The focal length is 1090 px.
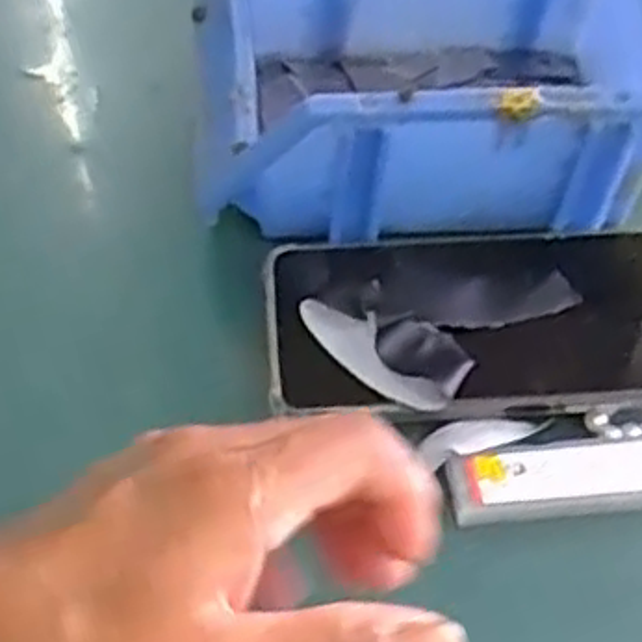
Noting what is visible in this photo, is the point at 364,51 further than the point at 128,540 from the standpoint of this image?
Yes

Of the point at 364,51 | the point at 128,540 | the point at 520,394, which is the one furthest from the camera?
the point at 364,51

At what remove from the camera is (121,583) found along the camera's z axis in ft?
0.735

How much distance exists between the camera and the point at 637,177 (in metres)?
0.433

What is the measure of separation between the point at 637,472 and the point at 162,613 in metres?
0.214

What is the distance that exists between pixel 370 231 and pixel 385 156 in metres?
0.038

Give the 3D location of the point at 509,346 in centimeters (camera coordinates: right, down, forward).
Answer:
(6.9, 1.0, 40.4)

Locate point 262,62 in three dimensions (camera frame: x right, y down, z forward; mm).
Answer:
(-26, -112, 500)

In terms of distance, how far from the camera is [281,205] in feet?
1.410

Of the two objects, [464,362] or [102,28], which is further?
[102,28]

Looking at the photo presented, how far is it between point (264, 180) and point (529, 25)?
16.7 centimetres

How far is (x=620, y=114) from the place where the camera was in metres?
0.397

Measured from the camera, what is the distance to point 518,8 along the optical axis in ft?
1.647

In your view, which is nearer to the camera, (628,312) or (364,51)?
(628,312)

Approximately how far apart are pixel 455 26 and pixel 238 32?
0.355ft

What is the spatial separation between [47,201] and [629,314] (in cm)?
25.3

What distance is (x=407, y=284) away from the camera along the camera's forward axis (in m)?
0.412

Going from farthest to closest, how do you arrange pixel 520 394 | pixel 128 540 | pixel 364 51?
pixel 364 51 > pixel 520 394 > pixel 128 540

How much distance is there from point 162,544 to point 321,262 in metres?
0.221

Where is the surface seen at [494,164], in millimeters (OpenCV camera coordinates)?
(64, -56, 418)

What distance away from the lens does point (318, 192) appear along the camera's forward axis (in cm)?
42.7

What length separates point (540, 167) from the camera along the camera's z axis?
423 mm

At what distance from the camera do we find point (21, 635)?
221 millimetres
